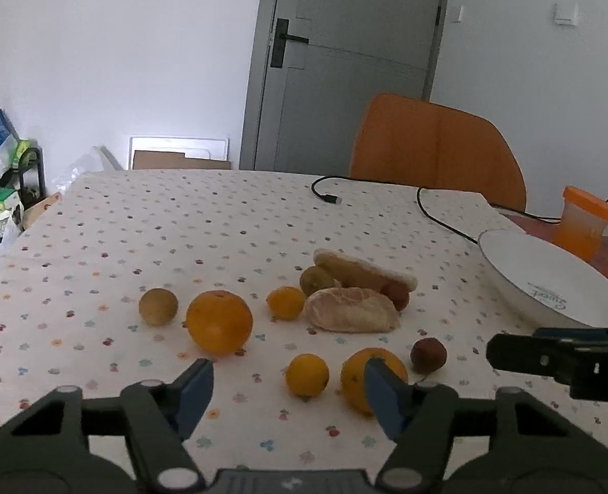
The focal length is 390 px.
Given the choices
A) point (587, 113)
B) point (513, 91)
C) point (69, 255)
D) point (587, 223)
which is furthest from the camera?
point (513, 91)

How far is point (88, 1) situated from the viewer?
1.26 m

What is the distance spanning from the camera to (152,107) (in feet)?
5.16

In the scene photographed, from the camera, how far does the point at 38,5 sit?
3.877 feet

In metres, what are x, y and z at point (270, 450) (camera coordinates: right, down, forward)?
(-0.017, 0.105, 0.178)

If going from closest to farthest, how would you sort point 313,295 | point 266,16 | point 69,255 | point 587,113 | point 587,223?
point 313,295, point 69,255, point 587,223, point 587,113, point 266,16

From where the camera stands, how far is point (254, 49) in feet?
5.03

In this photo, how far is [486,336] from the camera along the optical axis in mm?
295

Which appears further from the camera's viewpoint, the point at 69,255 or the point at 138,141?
the point at 138,141

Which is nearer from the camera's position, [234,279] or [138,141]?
[234,279]

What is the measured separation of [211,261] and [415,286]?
0.587ft

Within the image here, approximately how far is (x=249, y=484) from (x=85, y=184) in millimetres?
527

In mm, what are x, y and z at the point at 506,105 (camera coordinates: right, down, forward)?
(772, -553, 1251)

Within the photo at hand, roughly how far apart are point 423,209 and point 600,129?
2.646ft

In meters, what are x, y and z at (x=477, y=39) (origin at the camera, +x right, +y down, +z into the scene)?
(0.751, -0.912, 1.369)

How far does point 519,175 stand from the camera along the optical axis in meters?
0.84

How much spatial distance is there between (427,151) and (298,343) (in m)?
0.72

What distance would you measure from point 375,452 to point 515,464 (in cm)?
14.7

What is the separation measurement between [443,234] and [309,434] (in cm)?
36.8

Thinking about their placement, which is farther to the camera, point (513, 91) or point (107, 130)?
point (107, 130)

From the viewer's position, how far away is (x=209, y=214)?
43.2 cm

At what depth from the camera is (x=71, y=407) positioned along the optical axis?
0.242 ft

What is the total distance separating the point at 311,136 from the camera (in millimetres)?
1776
